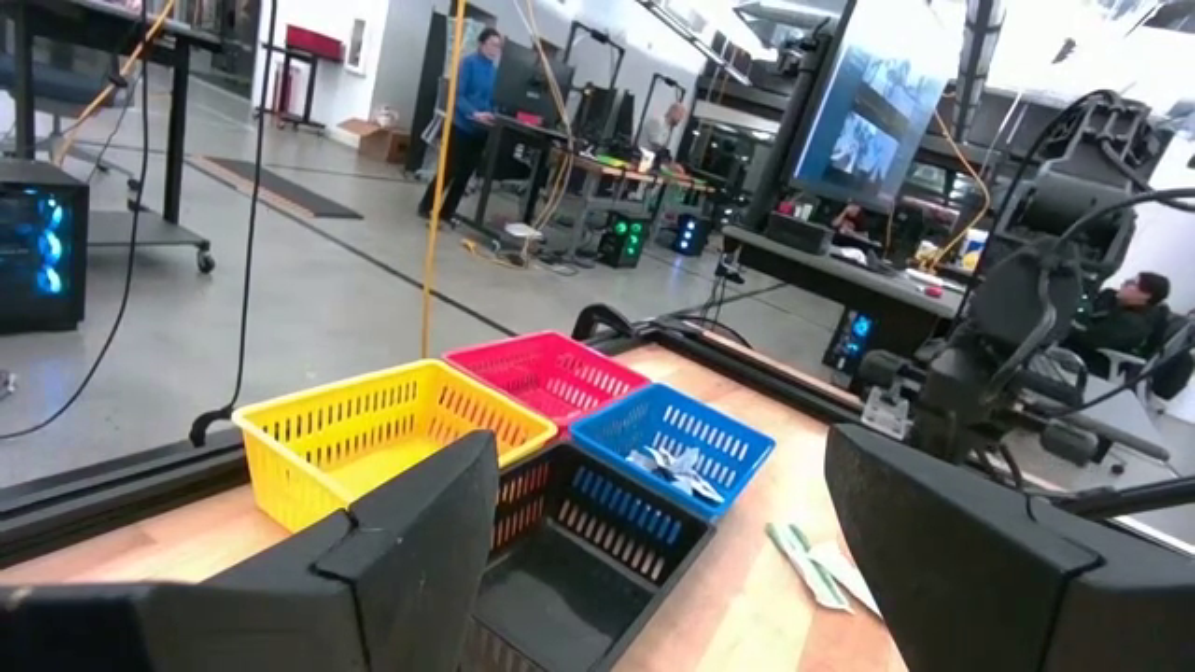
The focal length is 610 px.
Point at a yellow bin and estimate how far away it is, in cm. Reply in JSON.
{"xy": [342, 435], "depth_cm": 36.3}
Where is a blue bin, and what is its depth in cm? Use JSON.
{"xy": [658, 419], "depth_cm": 51.6}
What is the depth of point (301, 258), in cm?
282.8
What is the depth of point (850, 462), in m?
0.097
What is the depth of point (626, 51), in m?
4.207
